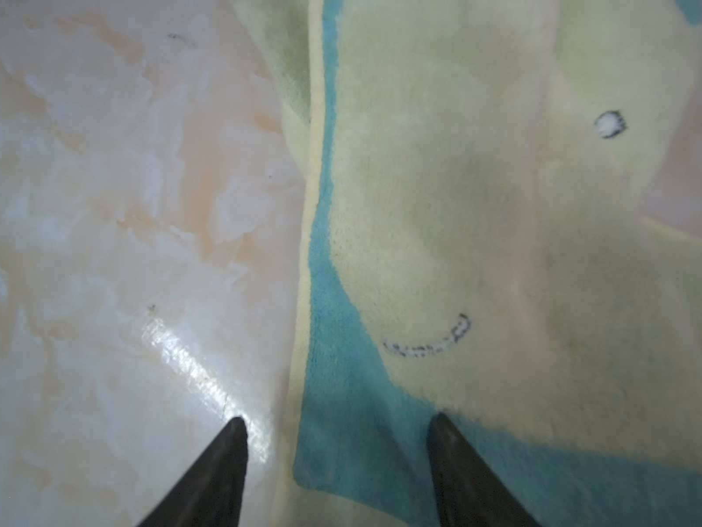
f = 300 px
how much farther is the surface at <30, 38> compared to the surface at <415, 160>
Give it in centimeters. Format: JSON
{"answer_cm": 3.9}

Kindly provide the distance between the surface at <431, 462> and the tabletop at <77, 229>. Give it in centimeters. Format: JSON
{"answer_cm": 17.1}

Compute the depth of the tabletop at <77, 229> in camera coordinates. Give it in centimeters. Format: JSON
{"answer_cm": 13.0}

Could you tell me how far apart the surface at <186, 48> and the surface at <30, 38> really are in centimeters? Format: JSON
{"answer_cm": 8.8}

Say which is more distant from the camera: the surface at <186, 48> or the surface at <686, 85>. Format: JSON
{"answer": "surface at <186, 48>"}

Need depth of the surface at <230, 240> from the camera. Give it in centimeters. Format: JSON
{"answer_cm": 12.9}

